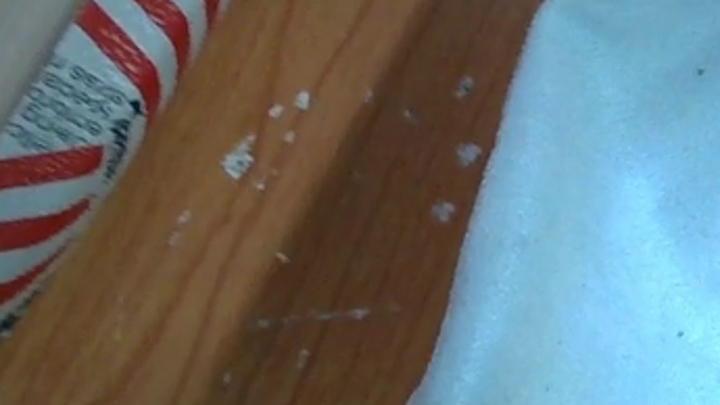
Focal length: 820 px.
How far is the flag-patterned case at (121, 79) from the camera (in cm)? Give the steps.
True size ≈ 1.6 cm
Opposite edges: (60, 40), (161, 106)
Size in the image = sqrt((161 - 60)^2 + (106 - 40)^2) = 121 px
Distance from the camera = focal length * true size / size in the image = 820 * 1.6 / 121 = 10.8 cm
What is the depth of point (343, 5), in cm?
16.5
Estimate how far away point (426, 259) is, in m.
0.152
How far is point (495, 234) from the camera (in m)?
0.101
